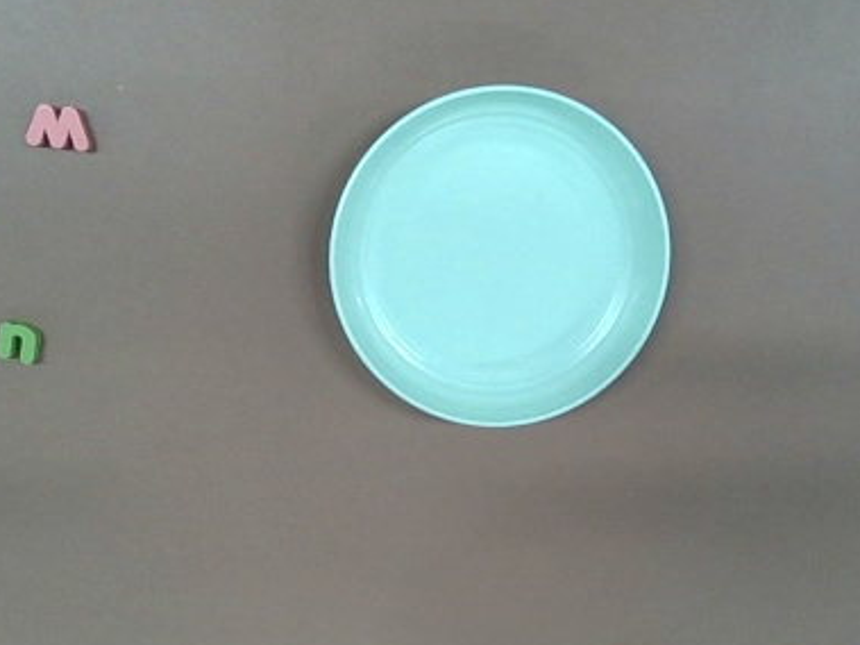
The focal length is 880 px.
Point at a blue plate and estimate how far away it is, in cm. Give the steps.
Pixel: (500, 235)
Endpoints: (330, 256), (668, 256)
Size in the image = 668 - 330 = 338 px
Physical size ≈ 19.7 cm
Depth = focal length × physical size / size in the image = 880 × 19.7 / 338 = 51.3 cm
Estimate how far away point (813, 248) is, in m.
0.531
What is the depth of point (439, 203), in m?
0.520
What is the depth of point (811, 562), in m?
0.584
